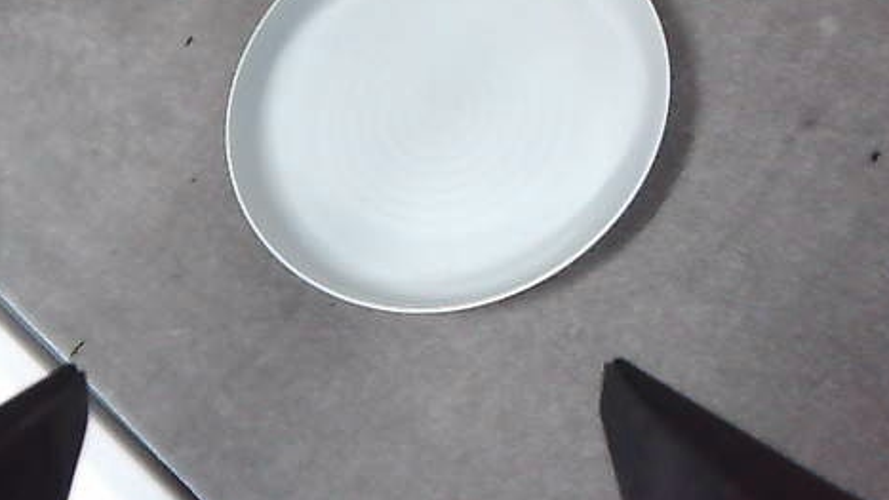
| required lateral move for the plate @ (450, 96) | Right |
| remaining TCP advance to the plate @ (450, 96) | 9.9 inches |
